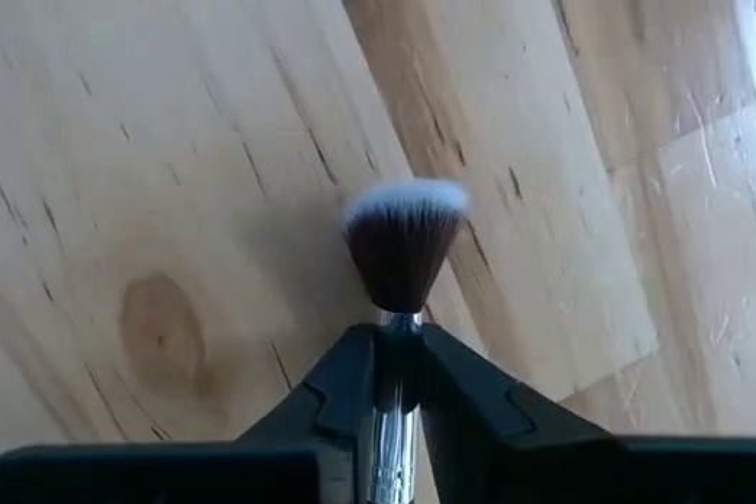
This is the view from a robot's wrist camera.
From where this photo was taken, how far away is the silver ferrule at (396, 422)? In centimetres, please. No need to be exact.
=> 9 cm
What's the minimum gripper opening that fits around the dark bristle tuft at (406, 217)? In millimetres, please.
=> 19 mm
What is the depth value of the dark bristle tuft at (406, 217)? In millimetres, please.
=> 82 mm
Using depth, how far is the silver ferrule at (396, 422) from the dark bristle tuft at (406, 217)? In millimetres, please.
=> 39 mm
